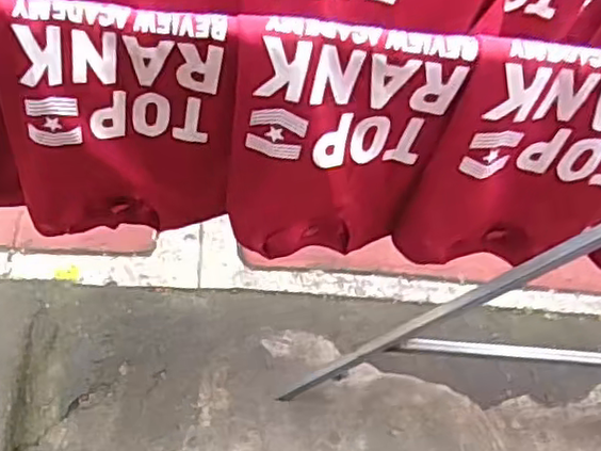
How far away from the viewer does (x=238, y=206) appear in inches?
36.65

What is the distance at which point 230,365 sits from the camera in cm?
125.6

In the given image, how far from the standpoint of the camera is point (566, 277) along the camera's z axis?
4.875ft

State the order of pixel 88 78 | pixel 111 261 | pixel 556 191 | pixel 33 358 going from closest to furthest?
pixel 88 78 → pixel 556 191 → pixel 33 358 → pixel 111 261

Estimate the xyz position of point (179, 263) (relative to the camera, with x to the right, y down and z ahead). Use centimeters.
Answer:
(-25.2, 8.0, 136.9)

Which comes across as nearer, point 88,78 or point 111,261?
point 88,78

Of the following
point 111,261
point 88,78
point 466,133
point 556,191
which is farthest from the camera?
point 111,261

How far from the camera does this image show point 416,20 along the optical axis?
3.644 feet

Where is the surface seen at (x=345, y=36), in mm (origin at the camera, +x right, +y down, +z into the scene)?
(42, -197, 771)

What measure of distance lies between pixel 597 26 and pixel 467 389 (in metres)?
0.643

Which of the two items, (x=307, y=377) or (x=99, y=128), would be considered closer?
(x=99, y=128)

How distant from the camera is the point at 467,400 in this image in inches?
51.55

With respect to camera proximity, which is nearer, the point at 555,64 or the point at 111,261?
the point at 555,64

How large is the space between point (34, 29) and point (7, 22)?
28 mm

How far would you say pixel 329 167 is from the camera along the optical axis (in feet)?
2.828

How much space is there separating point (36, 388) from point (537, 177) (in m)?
0.877

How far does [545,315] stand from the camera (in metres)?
1.472

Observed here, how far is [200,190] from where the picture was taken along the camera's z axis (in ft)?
3.030

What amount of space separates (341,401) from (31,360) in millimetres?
587

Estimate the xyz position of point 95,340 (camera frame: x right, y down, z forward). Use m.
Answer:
(-0.396, 0.221, 1.235)

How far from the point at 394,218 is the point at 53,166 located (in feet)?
1.534

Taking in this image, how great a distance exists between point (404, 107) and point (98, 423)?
76.1 centimetres

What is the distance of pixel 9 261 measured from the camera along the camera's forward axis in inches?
51.95
